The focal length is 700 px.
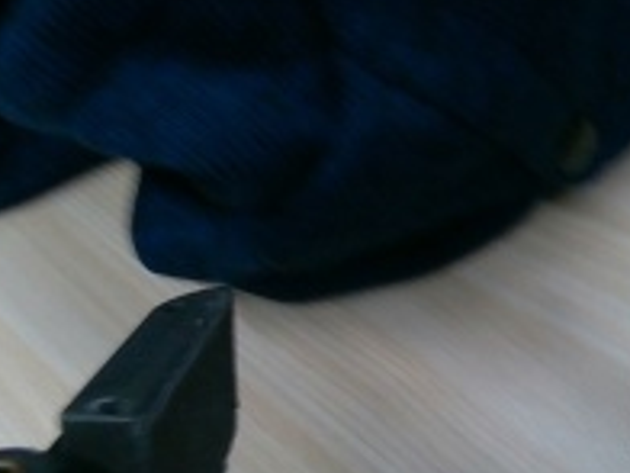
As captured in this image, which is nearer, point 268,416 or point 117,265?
point 268,416

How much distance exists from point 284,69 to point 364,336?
0.220 feet

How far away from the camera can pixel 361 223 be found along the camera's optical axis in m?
0.142

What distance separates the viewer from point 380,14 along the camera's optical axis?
13.0 cm

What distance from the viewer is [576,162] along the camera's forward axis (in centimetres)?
15.8

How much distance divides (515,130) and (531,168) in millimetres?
14

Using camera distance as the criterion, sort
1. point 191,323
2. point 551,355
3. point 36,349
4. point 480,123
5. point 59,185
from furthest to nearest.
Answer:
point 59,185 > point 36,349 > point 551,355 > point 480,123 > point 191,323

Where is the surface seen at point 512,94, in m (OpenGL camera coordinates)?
(0.039, 0.027, -0.135)

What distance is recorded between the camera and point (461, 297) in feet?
0.550

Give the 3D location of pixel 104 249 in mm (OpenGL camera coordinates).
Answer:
(-57, -4, -196)

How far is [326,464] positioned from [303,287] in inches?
1.72

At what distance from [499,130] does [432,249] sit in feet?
0.151

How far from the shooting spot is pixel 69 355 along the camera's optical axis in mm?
177

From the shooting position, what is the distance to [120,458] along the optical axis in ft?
0.217

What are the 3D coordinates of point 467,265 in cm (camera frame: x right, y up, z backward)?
(3.9, -0.7, -17.3)

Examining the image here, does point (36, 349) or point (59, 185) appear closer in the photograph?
point (36, 349)

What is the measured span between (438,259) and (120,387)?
11.4 centimetres

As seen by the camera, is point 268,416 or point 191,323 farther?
point 268,416

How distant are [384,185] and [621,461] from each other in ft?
0.250

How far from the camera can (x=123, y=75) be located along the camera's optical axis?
0.133 metres

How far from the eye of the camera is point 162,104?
131mm

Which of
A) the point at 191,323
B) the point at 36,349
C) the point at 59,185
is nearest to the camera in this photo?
the point at 191,323

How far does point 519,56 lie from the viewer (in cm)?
13.5
